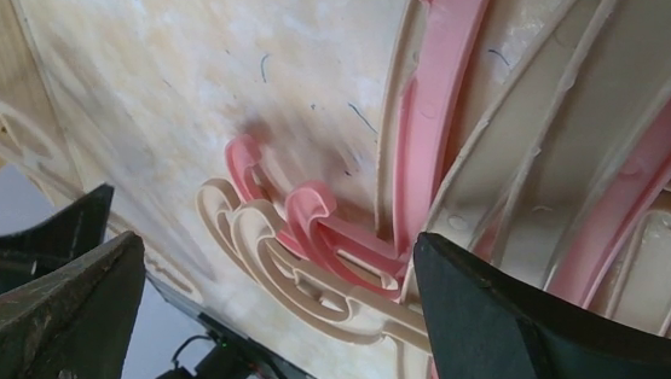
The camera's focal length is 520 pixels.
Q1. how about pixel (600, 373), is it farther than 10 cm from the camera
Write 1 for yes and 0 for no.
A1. 0

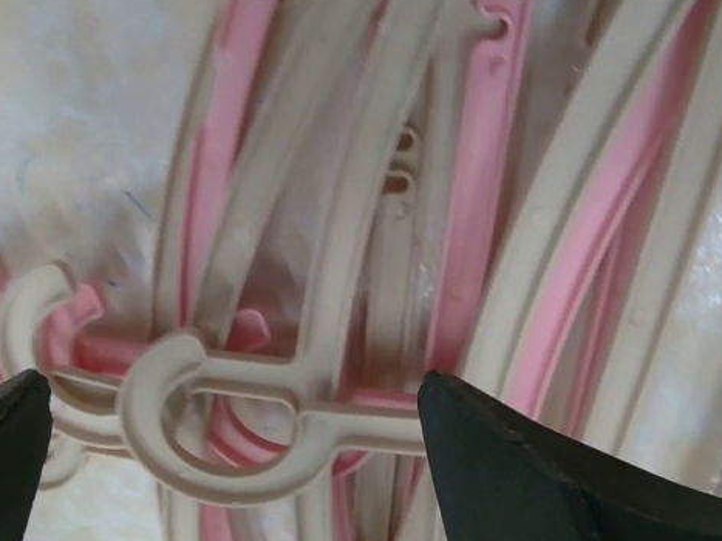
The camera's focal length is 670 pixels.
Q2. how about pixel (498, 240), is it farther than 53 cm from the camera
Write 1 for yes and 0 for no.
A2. 0

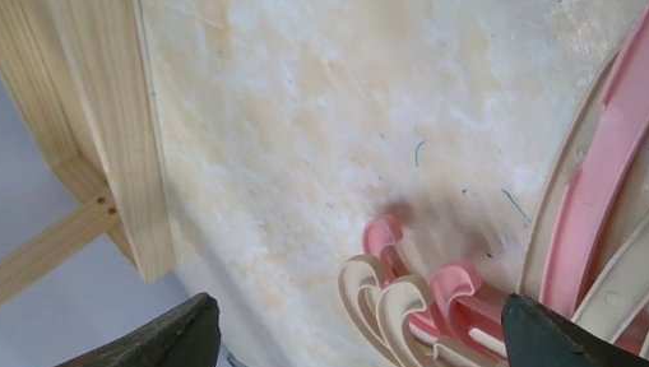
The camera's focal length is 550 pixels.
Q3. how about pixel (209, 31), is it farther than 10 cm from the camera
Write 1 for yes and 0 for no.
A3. 1

